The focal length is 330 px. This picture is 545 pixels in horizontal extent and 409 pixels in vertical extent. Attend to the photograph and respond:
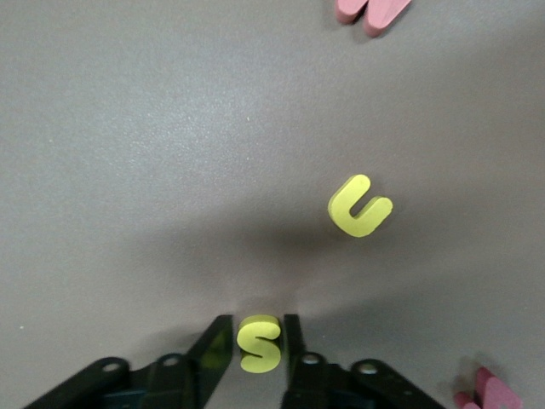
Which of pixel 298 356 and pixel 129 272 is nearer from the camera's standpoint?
pixel 298 356

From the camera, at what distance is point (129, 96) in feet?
0.468

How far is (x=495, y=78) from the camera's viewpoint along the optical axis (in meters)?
0.149

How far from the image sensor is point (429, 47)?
0.146 m

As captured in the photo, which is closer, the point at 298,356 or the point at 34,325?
the point at 298,356

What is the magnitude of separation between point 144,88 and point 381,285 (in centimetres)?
13.9

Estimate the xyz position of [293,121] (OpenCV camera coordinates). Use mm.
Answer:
(8, -39, 147)

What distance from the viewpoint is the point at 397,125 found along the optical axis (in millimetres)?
149

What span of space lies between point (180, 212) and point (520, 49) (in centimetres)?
17.0

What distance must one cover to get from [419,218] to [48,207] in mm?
168

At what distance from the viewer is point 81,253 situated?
0.147 metres

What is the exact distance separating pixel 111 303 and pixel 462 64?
0.634 ft

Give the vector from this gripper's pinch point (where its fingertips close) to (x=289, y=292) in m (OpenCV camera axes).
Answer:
(0.017, -0.023, -0.011)

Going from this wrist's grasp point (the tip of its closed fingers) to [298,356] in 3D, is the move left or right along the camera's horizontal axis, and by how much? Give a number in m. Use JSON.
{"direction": "right", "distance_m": 0.019}

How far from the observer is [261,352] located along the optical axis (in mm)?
148

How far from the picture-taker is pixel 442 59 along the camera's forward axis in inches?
5.78

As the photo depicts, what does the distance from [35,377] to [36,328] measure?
2.4 centimetres

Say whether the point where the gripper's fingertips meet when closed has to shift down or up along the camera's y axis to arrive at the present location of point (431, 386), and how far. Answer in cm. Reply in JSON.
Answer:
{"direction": "down", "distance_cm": 2.5}

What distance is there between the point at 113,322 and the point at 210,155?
8.9 centimetres

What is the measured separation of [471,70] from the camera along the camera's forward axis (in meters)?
0.148

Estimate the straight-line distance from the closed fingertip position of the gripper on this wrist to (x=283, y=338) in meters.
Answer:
0.018

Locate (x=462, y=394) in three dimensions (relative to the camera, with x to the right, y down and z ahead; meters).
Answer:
(0.092, 0.091, 0.160)

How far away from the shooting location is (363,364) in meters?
0.111

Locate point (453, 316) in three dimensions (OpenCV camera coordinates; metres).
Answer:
(0.086, 0.052, 0.158)
